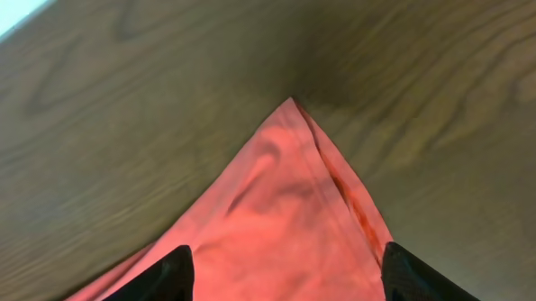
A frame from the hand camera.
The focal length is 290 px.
What's the distance between the gripper's fingertips and the red cloth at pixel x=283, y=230? Roughly is fine. Approximately 16 cm.
